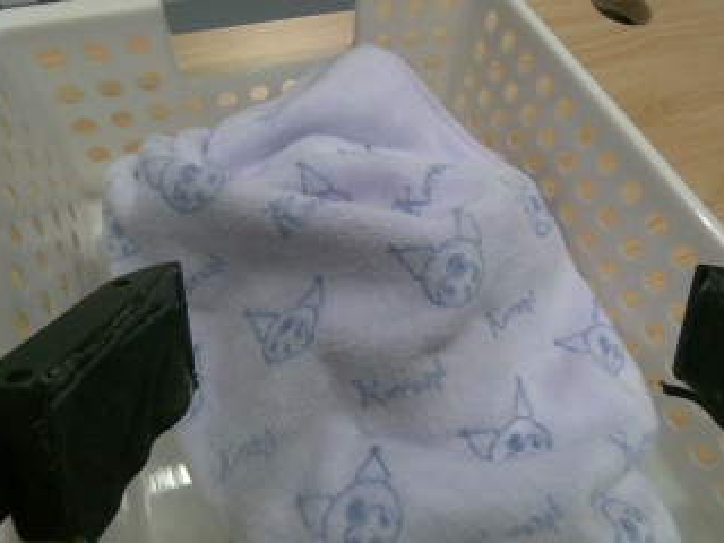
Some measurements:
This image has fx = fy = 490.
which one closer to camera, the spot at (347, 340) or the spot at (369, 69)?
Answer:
spot at (347, 340)
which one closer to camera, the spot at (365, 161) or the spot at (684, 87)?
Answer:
spot at (365, 161)
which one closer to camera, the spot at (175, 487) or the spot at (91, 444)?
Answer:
spot at (91, 444)
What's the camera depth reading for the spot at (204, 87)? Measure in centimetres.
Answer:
21.5
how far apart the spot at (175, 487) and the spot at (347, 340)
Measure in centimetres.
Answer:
9.4
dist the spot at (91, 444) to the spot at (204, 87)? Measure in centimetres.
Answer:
18.5
